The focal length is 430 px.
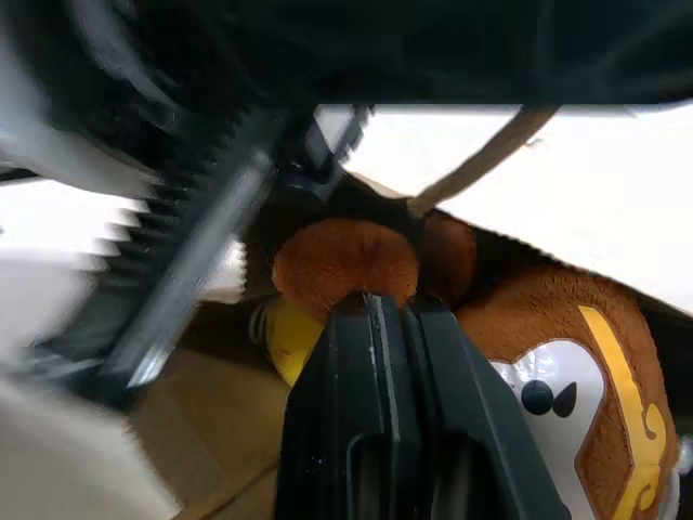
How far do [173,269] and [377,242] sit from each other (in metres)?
0.05

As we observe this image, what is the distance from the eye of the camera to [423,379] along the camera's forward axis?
2.48 inches

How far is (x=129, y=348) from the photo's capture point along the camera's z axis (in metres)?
0.07

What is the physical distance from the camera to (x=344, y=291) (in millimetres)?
101

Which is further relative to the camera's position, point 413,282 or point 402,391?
point 413,282

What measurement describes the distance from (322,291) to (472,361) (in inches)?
1.82

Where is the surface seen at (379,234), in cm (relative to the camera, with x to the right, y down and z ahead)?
(1.0, -0.6, 10.6)

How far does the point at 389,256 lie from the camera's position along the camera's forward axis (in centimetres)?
10.4

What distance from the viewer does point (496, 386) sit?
64 millimetres

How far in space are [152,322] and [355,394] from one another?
3.4 cm

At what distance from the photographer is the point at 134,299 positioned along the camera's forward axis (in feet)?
0.22

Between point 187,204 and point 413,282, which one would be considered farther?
point 413,282

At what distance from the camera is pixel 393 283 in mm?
100

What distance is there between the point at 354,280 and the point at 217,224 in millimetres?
39

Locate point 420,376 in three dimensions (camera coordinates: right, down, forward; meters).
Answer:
(0.012, 0.017, 0.063)

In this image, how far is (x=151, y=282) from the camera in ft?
0.22

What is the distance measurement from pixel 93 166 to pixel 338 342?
60 millimetres

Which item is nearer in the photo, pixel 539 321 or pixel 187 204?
pixel 187 204

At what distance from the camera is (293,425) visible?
0.06 m

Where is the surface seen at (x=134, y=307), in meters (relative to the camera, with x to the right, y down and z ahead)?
(-0.032, 0.007, 0.066)
